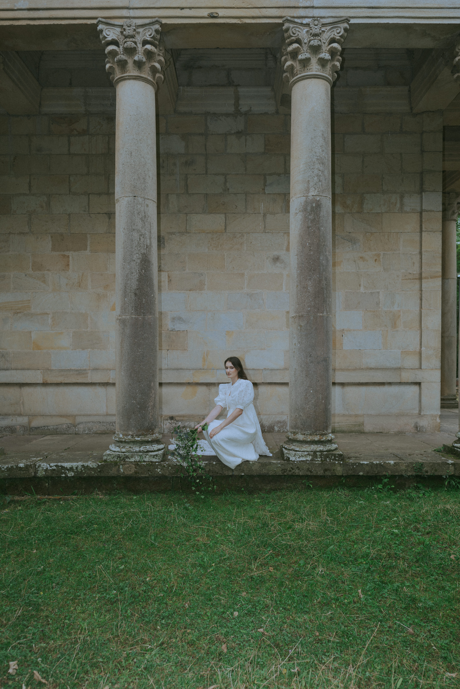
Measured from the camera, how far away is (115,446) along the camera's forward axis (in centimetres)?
576

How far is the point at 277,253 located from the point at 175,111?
3240 mm

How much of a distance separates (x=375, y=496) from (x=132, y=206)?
4.74m

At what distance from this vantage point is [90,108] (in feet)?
26.8

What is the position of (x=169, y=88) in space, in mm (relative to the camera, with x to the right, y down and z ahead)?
(-1037, -4369, 7480)

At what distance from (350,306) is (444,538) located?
4723mm

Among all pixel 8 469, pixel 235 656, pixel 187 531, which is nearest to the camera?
pixel 235 656

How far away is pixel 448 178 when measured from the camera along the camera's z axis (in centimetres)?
1156

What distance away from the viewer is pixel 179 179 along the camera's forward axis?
821cm

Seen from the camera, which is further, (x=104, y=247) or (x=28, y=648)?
(x=104, y=247)

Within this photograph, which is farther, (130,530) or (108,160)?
(108,160)

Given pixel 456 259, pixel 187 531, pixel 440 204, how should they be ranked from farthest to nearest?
pixel 456 259 → pixel 440 204 → pixel 187 531

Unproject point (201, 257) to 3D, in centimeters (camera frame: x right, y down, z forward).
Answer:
(-54, -163, 823)

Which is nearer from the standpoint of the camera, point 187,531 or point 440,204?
point 187,531

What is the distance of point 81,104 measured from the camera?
8.16 metres

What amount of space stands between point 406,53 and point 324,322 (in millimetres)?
5807

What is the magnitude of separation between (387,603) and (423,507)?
185cm

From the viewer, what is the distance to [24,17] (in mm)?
5758

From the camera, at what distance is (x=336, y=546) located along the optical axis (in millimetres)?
4105

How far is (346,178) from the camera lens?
26.9ft

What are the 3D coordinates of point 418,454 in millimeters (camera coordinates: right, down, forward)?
(2543, 1488, 5934)

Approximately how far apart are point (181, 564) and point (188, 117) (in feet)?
24.8

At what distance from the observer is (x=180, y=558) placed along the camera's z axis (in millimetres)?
3938
